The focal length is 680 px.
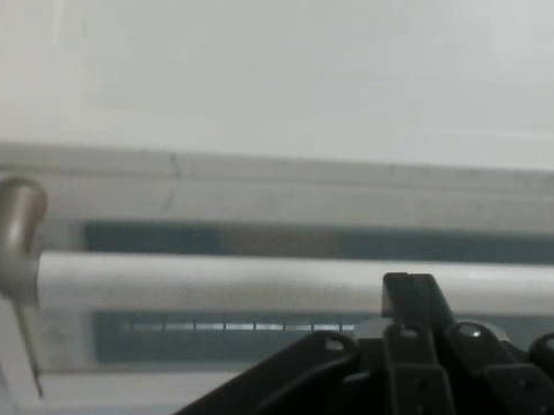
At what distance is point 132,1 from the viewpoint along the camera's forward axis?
33.5cm

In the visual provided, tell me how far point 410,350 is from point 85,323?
0.31 meters

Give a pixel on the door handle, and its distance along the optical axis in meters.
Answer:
[275, 279], 0.282 meters

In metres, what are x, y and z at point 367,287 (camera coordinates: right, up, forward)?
(0.038, -0.034, 0.288)

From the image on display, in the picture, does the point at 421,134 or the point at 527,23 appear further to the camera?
the point at 527,23

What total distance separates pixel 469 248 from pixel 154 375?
0.753ft

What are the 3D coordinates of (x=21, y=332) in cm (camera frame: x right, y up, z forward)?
(-14.3, -7.0, 39.5)

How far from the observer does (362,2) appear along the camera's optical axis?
363 mm

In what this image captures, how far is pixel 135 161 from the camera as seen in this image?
29.1 centimetres

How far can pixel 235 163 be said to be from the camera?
296 millimetres

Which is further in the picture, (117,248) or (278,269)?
(117,248)

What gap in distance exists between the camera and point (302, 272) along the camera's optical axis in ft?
0.93

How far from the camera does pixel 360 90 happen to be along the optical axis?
32.6 cm

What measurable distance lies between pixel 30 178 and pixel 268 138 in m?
0.10

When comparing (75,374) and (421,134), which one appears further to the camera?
(75,374)

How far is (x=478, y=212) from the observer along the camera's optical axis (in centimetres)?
33.2

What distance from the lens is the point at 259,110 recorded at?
0.31 m

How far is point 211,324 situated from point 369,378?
338 millimetres
